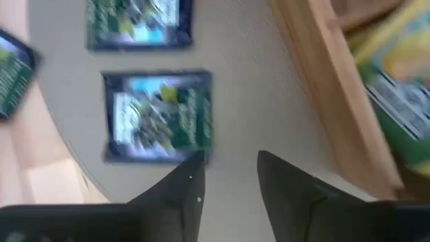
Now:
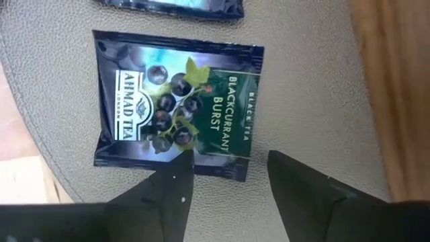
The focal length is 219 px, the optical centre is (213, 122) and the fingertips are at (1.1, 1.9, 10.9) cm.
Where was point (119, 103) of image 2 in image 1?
[118, 117]
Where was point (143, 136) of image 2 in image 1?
[135, 139]
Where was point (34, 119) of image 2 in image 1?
[66, 132]
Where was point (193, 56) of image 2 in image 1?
[164, 80]
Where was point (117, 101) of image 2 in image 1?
[116, 115]
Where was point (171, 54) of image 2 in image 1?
[150, 80]
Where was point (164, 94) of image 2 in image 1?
[147, 108]
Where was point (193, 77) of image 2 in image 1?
[165, 95]
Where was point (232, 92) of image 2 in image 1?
[193, 103]
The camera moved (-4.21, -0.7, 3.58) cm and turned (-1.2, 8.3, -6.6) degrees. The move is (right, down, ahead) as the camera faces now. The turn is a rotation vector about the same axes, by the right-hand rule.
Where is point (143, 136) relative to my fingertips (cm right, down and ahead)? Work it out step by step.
In image 1: (135, 139)
Lens distortion: small
Corrected for the turn = (135, 139) rotated by (1.2, -8.3, 6.6) degrees = (96, 124)
Parallax in x = 96 - 143 = -47 px
Pixels from centre = 96 - 213 = -117 px
Depth = (focal length * move right - pixels from centre * move ahead) / parallax = (219 * (-4.21) - (-117) * 3.58) / (-47) = (-921.99 - (-418.86)) / (-47) = -503.13 / (-47) = 10.7 cm
Right of the camera = (x - centre x) * depth / focal length = (143 - 213) * 10.7 / 219 = -3.4 cm
Down from the camera = (y - centre y) * depth / focal length = (136 - 122) * 10.7 / 219 = 0.7 cm
Offset = (right, down, depth) - fingertips = (-3.4, 0.7, 10.7) - (1.1, 1.9, 10.9) = (-4.5, -1.2, -0.2) cm
Between the fingers? maybe
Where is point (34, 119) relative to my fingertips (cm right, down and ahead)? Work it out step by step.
In image 1: (66, 132)
Lens distortion: small
Corrected for the turn = (66, 132) rotated by (1.2, -8.3, 6.6) degrees = (15, 107)
Parallax in x = 15 - 34 = -19 px
Pixels from centre = 15 - 213 = -198 px
Depth = (focal length * move right - pixels from centre * move ahead) / parallax = (219 * (-4.21) - (-198) * 3.58) / (-19) = (-921.99 - (-708.84)) / (-19) = -213.15 / (-19) = 11.2 cm
Right of the camera ≈ -9.3 cm
Down from the camera ≈ -0.1 cm
Offset = (right, down, depth) - fingertips = (-9.3, -0.1, 11.2) - (1.1, 1.9, 10.9) = (-10.4, -2.0, 0.3) cm
Between the fingers? no
